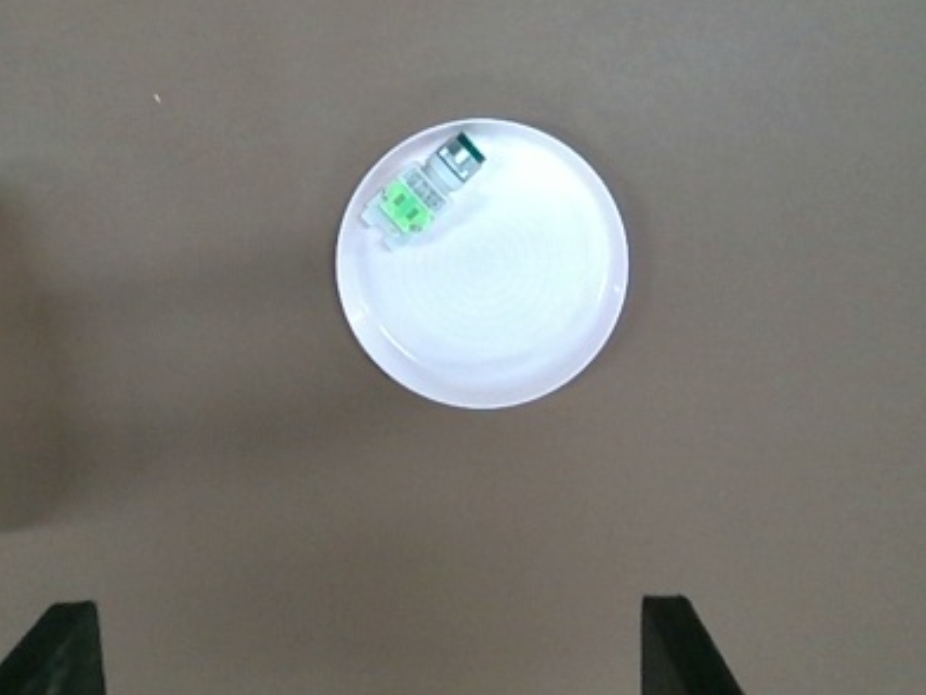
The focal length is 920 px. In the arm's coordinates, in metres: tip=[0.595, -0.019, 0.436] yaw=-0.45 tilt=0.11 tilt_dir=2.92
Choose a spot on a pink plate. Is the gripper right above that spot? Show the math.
Pink plate: at (497, 294)
Going straight down, the gripper lands at: (484, 278)
Offset right in the image ≈ 0.008 m
Offset up in the image ≈ -0.010 m
Image right, in the arm's axes = (cos(yaw), sin(yaw)) = (cos(-0.45), sin(-0.45)) = (0.900, -0.435)
Image up, in the arm's axes = (-sin(yaw), cos(yaw)) = (0.435, 0.900)
Move = offset right · image right + offset up · image up = 0.008 · (0.900, -0.435) + (-0.010) · (0.435, 0.900) = (0.003, -0.012) m
Goal = tip + move = (0.595, -0.019) + (0.003, -0.012) = (0.598, -0.031) m
Length of the move = √(0.003² + (-0.012)²) = 0.012 m
Lined up (within 0.02 m)? 0.012 < 0.02, so yes
